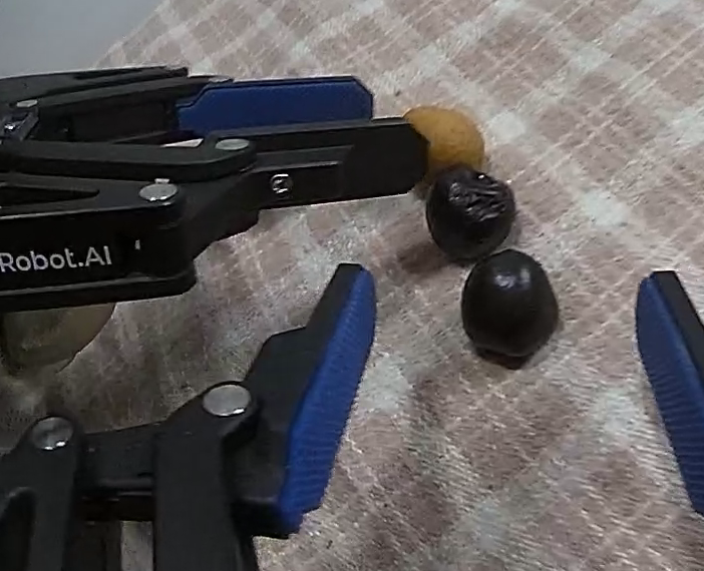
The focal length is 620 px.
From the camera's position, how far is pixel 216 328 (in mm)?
204

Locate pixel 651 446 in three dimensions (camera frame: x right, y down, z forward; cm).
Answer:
(6.6, 4.1, 13.0)

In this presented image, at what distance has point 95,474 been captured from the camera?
82 mm

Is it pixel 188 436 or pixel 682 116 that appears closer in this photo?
pixel 188 436

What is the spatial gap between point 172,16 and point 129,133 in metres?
0.196

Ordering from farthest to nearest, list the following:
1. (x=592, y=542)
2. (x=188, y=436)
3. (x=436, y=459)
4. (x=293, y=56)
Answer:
1. (x=293, y=56)
2. (x=436, y=459)
3. (x=592, y=542)
4. (x=188, y=436)

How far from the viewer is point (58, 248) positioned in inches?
3.96

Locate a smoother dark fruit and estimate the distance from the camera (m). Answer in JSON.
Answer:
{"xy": [508, 303], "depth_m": 0.144}

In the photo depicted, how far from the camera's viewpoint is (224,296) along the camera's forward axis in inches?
8.23

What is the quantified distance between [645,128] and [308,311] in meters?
0.119

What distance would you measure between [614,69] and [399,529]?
0.158 meters

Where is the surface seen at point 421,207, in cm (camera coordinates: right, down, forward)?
(2.2, -2.4, 19.1)

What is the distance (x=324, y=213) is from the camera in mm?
208

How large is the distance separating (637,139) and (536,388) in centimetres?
8.3

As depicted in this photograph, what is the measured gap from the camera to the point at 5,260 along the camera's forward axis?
9.9 centimetres

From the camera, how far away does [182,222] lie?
0.352ft

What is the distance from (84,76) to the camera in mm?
185

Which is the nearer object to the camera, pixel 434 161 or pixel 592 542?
pixel 592 542
